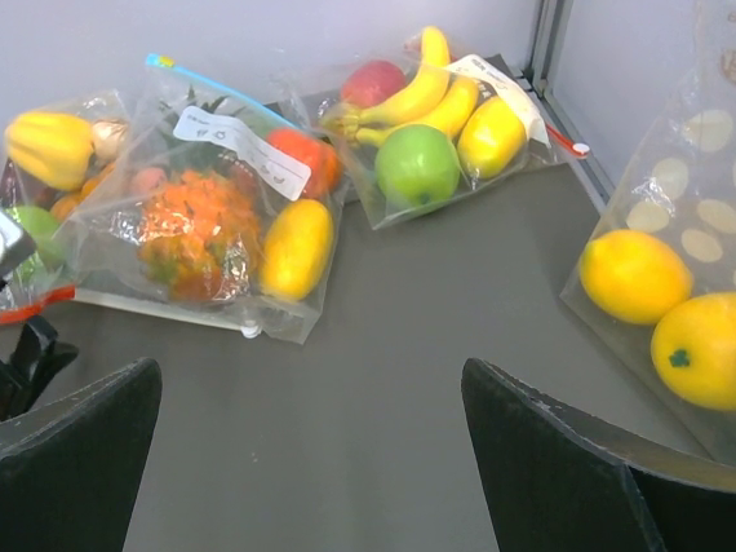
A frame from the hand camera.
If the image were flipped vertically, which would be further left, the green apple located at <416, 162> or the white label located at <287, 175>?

The white label.

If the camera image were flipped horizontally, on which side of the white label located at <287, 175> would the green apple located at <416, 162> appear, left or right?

Left.

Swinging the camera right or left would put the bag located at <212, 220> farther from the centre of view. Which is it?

Right.

